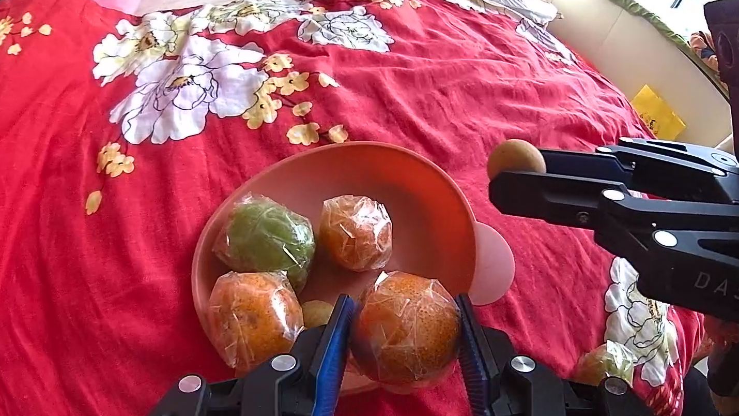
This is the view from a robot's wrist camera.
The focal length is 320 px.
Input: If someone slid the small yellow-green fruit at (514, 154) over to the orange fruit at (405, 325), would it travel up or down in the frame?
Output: down
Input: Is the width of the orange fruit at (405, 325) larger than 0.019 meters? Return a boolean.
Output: true
